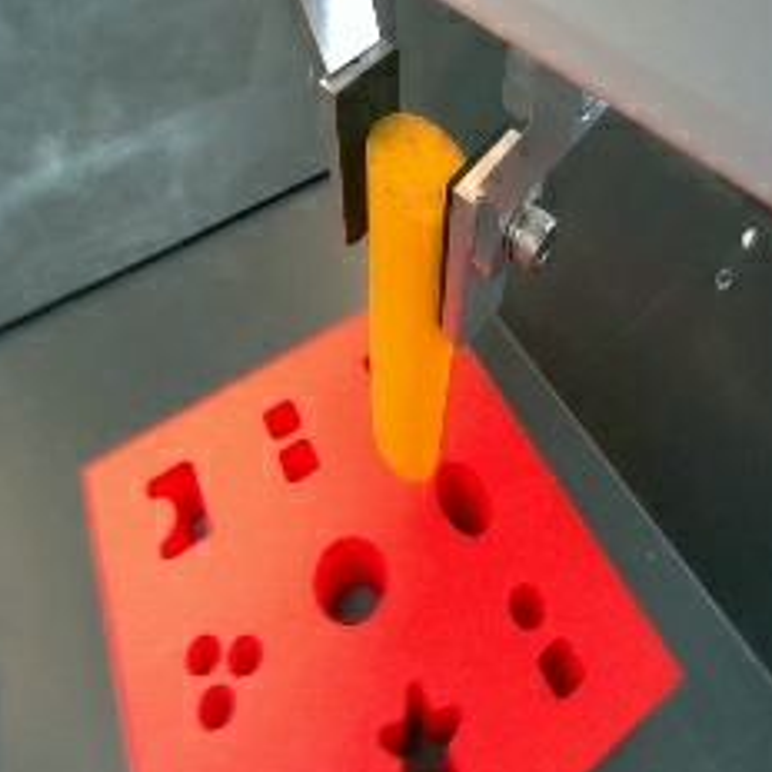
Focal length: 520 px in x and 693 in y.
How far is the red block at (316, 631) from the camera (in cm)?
24.0
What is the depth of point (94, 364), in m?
0.402
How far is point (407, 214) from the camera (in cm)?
13.0
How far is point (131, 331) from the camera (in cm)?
41.7
